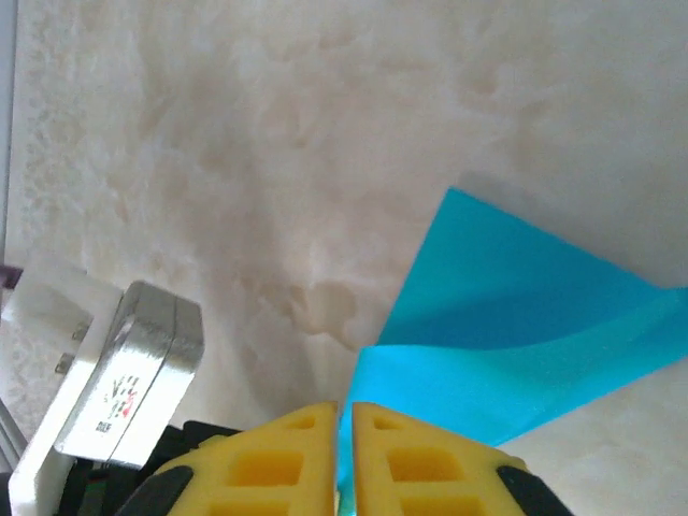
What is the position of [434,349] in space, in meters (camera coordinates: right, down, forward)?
(0.031, 0.030, 0.146)

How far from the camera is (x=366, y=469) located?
0.206ft

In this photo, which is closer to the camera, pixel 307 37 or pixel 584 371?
pixel 584 371

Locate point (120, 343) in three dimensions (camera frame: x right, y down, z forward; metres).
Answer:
(-0.056, 0.020, 0.106)

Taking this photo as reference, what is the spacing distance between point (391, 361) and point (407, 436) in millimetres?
84

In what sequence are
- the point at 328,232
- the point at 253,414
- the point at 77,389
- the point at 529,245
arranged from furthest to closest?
the point at 253,414
the point at 328,232
the point at 529,245
the point at 77,389

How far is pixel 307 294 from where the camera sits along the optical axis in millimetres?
194

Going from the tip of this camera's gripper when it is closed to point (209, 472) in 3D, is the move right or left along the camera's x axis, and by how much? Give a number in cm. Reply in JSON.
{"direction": "left", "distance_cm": 2.1}

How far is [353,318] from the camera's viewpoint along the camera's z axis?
0.18 metres

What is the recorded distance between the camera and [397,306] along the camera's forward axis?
0.533 feet

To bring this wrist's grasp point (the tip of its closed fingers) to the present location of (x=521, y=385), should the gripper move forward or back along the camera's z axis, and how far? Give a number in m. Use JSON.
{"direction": "forward", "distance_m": 0.036}

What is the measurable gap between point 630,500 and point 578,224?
0.260 feet

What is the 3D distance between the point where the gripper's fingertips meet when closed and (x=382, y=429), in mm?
18

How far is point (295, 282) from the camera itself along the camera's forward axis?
7.85 inches

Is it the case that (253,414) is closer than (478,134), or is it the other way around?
(478,134)

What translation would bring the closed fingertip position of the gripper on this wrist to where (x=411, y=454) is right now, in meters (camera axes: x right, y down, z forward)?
(0.011, -0.003, -0.023)

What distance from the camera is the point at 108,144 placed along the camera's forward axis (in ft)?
1.07

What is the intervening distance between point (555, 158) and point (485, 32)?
50mm

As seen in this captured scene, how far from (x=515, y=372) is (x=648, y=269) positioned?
0.05m

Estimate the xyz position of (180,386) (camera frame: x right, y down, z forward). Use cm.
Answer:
(-4.5, 3.4, 11.5)

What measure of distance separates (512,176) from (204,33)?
7.96 inches

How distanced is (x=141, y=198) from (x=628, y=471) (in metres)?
0.30

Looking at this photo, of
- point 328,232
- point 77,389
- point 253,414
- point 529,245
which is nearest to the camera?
point 77,389

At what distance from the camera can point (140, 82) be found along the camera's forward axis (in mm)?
293

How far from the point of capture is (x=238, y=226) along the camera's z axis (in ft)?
0.74

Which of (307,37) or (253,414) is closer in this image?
(307,37)

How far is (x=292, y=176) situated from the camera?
199 millimetres
